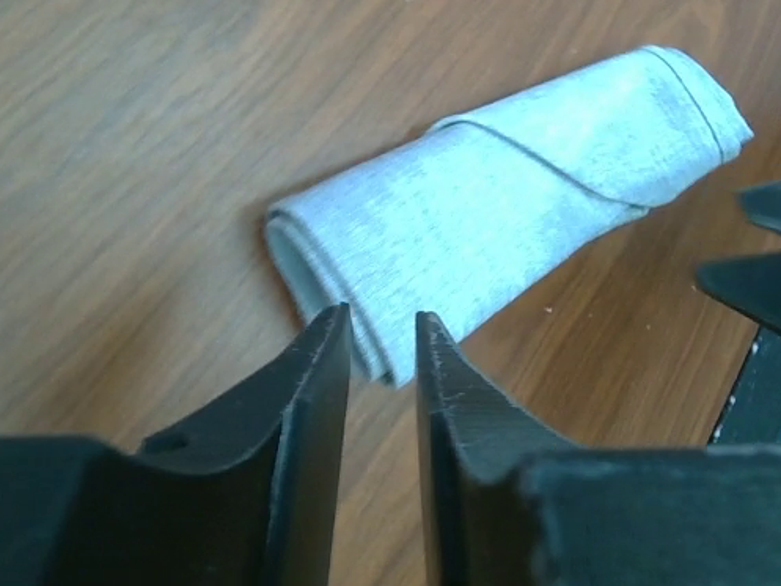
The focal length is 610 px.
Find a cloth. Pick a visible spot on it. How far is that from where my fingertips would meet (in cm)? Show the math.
Where the fingertips would meet: pixel (381, 323), depth ≈ 14.8 cm
Cloth: pixel (448, 223), depth ≈ 26.5 cm
Forward = object depth − fingertip depth = 26.5 − 14.8 = 11.7 cm
Right of the fingertips ≈ 2.2 cm
Down from the fingertips ≈ -2.4 cm
Distance = √(forward² + right² + down²) = √(11.7² + 2.2² + (-2.4)²) = 12.1 cm
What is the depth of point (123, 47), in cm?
22.8
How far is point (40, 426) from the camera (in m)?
0.206
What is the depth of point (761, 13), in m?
0.446
